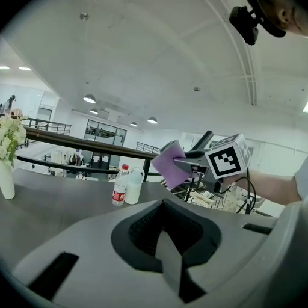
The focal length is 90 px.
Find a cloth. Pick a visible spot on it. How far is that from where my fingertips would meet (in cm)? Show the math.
Where the fingertips would meet: at (170, 194), depth ≈ 11.0 cm
Cloth: at (172, 162), depth ≈ 28.8 cm
Forward = object depth − fingertip depth = 28.8 − 11.0 = 17.8 cm
Right of the fingertips ≈ 1.7 cm
Down from the fingertips ≈ -2.3 cm
Distance = √(forward² + right² + down²) = √(17.8² + 1.7² + (-2.3)²) = 18.0 cm
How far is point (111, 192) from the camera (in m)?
0.50
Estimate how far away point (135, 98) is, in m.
4.07
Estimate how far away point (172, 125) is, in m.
4.61
